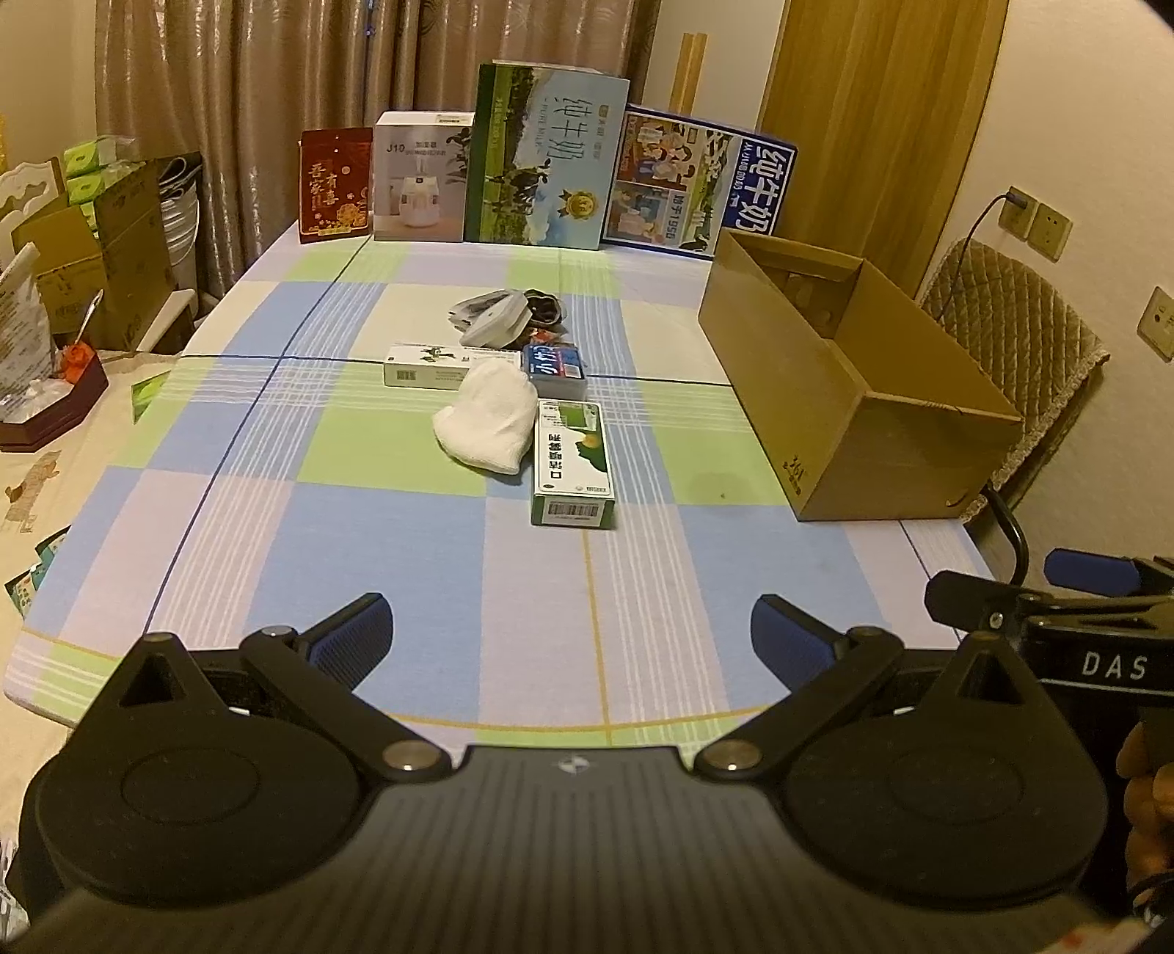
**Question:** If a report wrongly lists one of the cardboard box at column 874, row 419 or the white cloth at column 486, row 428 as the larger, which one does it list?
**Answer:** the white cloth

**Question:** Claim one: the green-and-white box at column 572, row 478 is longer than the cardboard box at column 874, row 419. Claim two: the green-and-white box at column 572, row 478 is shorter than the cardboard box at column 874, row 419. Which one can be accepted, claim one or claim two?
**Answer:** claim two

